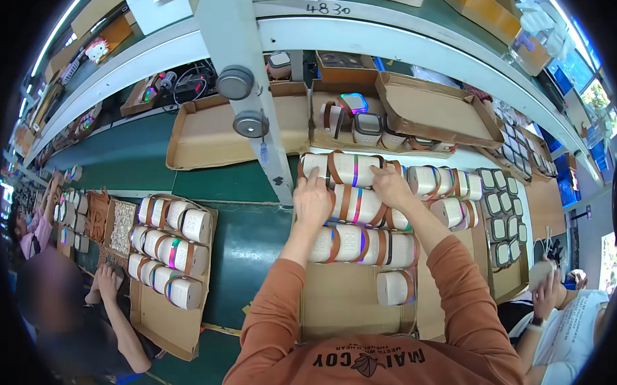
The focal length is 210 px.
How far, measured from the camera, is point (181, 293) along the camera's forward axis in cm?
42.8

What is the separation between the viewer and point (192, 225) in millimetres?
488

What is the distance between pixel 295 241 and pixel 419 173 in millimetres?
523

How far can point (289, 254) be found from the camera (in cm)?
39.1

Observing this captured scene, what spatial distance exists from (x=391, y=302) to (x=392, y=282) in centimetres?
4.9

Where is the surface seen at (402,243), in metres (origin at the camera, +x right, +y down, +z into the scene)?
(0.229, 0.122, 0.451)

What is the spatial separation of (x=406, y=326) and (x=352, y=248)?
0.933ft

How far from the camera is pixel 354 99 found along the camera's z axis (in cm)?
61.7

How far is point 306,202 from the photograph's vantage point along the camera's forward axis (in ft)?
1.385

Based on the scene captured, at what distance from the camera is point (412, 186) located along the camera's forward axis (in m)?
0.521

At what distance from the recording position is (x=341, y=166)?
1.688ft

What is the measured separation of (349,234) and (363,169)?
0.170m

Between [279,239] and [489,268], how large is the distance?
702mm

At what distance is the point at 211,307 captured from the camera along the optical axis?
50.4 cm

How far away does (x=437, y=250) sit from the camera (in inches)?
11.79

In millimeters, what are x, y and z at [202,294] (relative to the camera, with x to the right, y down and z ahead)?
(-324, 303, 503)

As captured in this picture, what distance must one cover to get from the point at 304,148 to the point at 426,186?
38.8 cm

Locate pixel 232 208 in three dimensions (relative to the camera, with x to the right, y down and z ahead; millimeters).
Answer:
(-230, 46, 588)
